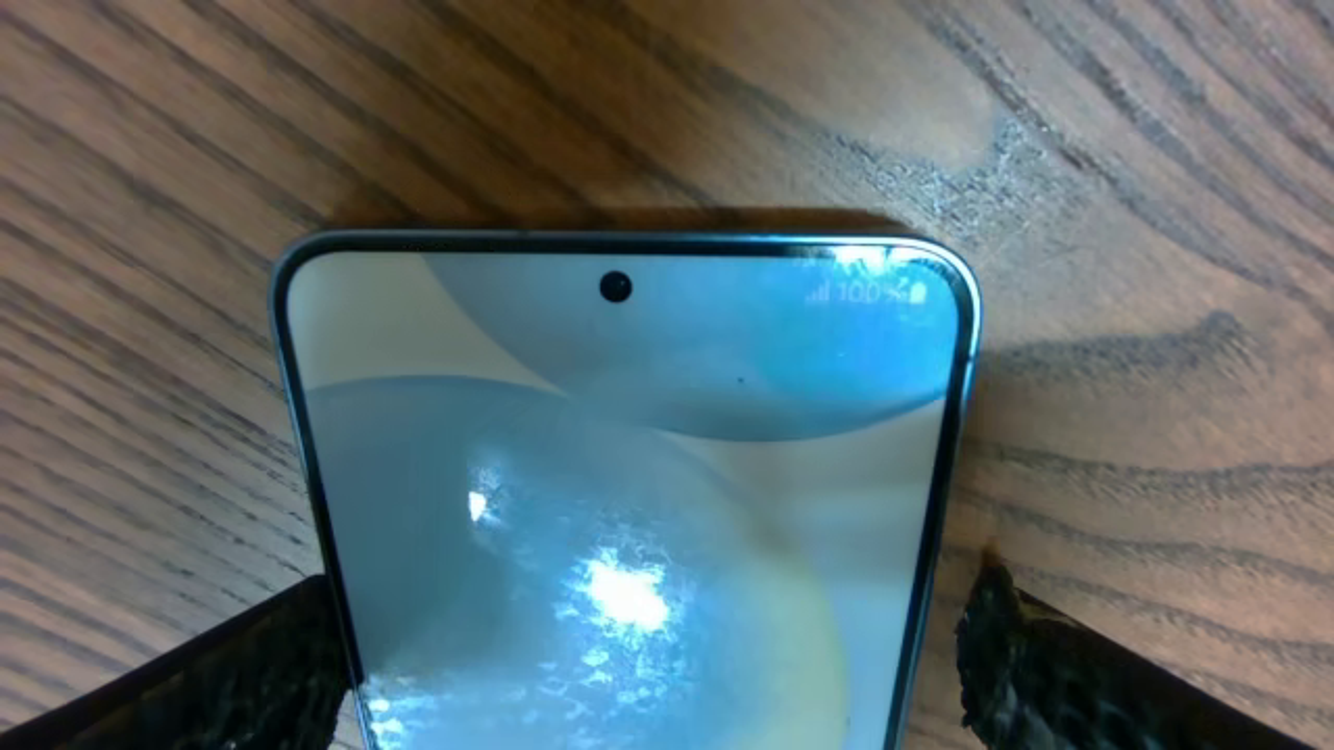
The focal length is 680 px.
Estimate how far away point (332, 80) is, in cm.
7.3
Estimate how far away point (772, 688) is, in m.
0.091
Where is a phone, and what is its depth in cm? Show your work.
Pixel: (628, 419)
Opposite edges: (309, 490), (945, 490)
Apparent size = 945 − 309 = 636 px
Actual size ≈ 7.6 cm
Distance from the camera = focal length × actual size ÷ apparent size = 680 × 7.6 ÷ 636 = 8.1 cm
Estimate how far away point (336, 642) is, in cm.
9.1
